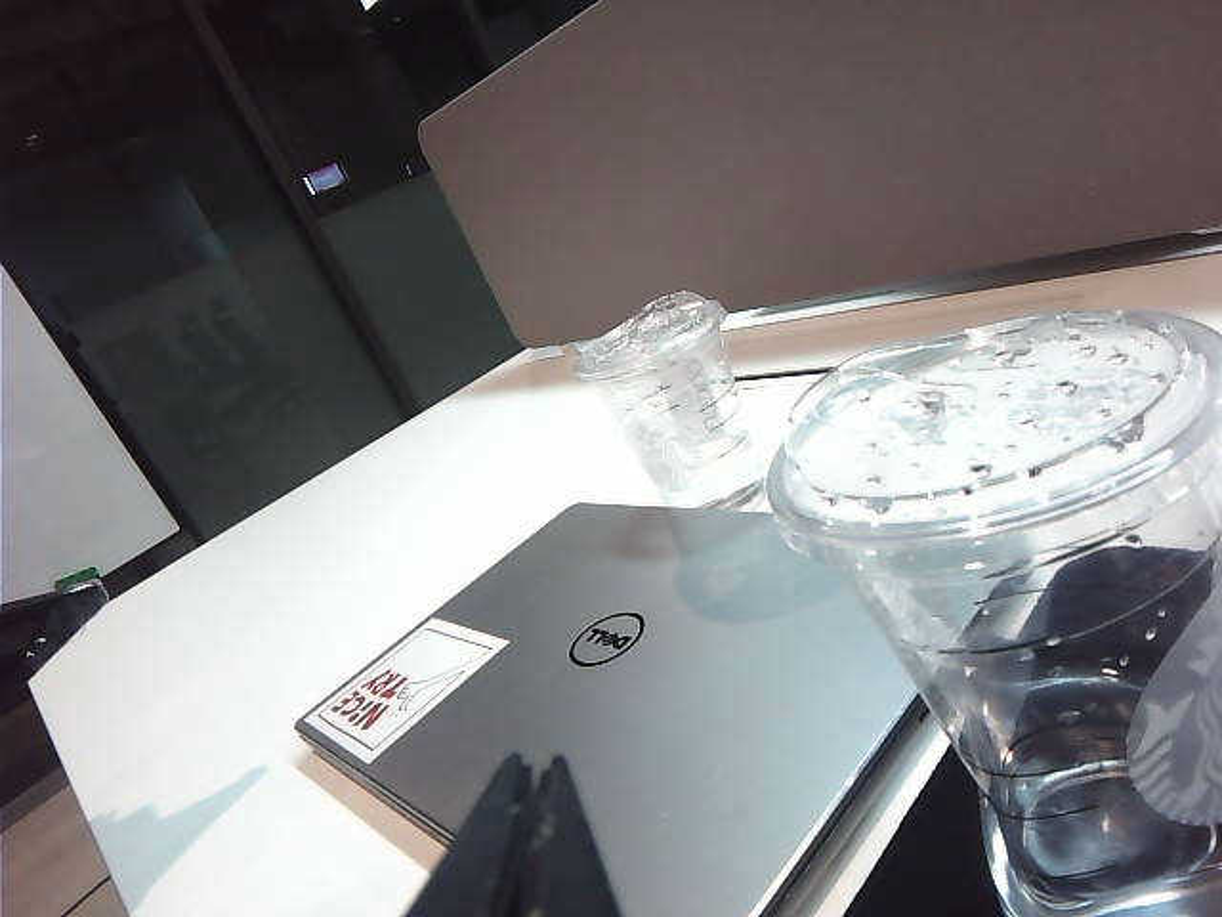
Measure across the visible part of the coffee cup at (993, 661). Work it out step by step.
Actual size ≈ 15.3 cm
Opposite edges: (993, 323), (993, 874)
Apparent size = 874 − 323 = 551 px
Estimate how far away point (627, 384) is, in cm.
49.1
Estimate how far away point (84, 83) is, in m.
2.859
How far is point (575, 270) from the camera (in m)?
1.042
